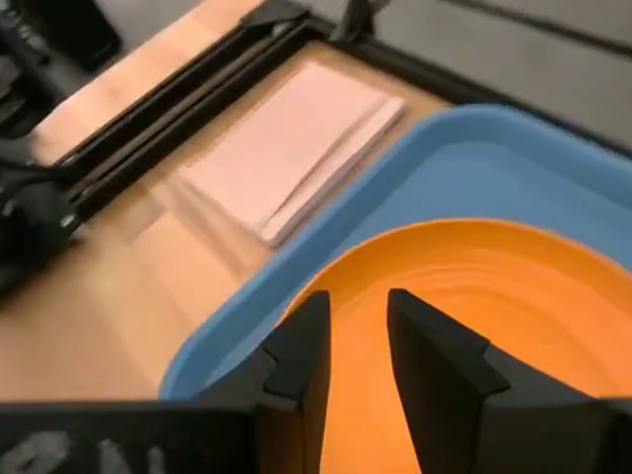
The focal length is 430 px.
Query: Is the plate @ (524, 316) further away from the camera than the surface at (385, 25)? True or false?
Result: false
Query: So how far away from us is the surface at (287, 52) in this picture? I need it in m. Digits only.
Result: 0.452
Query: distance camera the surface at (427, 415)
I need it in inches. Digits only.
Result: 3.2
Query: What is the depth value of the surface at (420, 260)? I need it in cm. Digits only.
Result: 28.4
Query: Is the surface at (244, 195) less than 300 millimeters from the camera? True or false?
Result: false
